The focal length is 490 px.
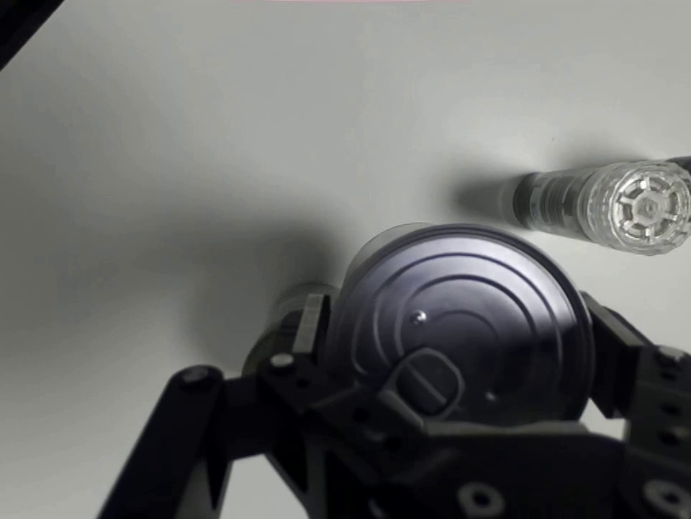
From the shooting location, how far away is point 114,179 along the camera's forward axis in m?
0.350

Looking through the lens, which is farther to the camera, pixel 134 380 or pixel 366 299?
pixel 134 380

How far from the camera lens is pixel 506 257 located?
14.5 cm

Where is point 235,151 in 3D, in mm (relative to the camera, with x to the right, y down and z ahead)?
(-78, -77, 350)

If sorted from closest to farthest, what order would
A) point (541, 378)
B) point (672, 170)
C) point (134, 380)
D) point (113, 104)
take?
point (541, 378)
point (672, 170)
point (113, 104)
point (134, 380)

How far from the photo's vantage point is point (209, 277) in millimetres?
361

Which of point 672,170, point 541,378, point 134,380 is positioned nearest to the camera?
point 541,378

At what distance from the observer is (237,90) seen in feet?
1.130

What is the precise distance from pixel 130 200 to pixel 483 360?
0.292 m

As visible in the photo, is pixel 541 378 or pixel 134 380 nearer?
pixel 541 378

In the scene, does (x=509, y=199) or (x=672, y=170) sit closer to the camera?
(x=672, y=170)

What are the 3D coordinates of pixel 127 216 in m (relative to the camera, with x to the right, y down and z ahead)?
(-0.156, -0.031, 0.354)

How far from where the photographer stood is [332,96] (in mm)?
347

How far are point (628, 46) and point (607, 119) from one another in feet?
0.169

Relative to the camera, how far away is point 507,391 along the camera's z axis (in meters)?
0.147

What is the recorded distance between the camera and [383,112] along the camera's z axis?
1.145 feet

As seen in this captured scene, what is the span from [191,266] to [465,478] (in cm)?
31.5

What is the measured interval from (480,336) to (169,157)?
277 millimetres

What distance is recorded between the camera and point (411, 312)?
0.486ft

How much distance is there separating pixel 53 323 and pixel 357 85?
279 mm

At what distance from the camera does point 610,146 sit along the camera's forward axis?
0.357 metres

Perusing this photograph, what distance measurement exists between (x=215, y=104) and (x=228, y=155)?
1.42 inches

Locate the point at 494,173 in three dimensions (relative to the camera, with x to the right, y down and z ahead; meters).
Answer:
(0.109, -0.063, 0.357)
